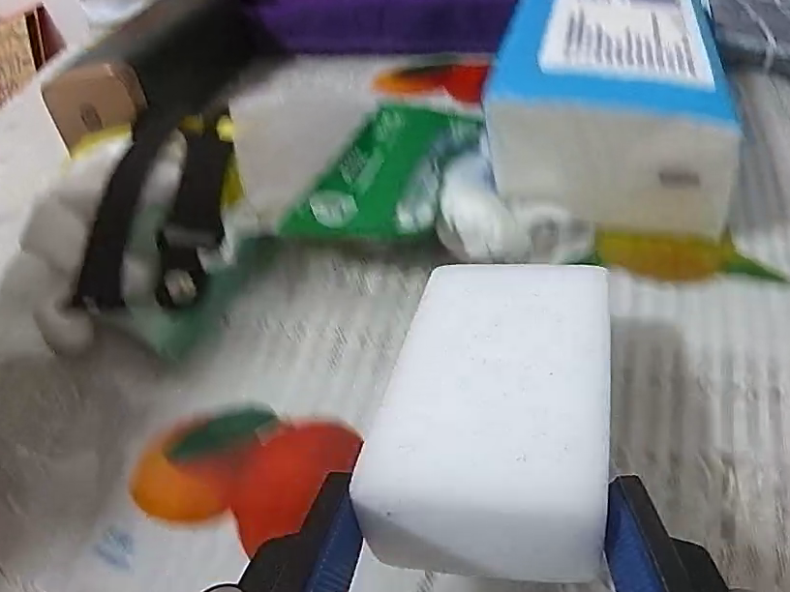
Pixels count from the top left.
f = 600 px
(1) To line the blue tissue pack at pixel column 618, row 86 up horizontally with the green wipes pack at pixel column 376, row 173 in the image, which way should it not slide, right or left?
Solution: Right.
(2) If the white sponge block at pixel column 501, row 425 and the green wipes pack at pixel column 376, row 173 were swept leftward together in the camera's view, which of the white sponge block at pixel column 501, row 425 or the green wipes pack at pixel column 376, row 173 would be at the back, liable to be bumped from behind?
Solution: The white sponge block.
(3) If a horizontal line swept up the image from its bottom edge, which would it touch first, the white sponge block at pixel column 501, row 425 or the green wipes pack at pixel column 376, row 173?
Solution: The white sponge block.
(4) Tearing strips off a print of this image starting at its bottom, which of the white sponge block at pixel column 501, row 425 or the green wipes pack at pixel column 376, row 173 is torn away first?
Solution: The white sponge block.
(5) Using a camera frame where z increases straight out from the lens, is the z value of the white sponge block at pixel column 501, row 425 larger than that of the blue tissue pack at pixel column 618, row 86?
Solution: No.
